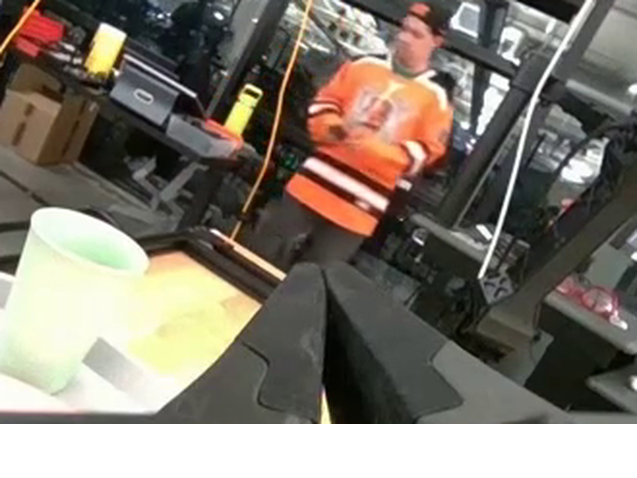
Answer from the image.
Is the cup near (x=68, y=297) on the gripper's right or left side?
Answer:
left
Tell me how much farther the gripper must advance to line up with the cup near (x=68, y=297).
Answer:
about 9.8 in
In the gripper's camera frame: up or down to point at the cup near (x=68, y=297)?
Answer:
down
